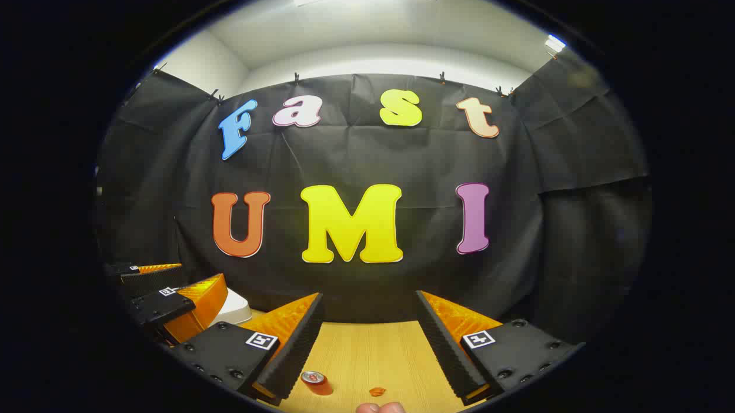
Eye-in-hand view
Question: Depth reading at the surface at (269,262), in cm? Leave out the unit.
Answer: 63.4

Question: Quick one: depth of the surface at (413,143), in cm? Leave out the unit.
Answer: 71.5

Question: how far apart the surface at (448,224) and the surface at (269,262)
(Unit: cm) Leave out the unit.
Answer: 70.5

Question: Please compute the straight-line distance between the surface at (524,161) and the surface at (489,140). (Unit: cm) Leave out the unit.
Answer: 22.2

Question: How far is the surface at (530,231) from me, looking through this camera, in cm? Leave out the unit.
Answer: 62.1

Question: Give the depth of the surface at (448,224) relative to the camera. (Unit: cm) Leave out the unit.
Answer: 65.1

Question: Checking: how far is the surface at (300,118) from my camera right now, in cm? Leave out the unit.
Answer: 72.1

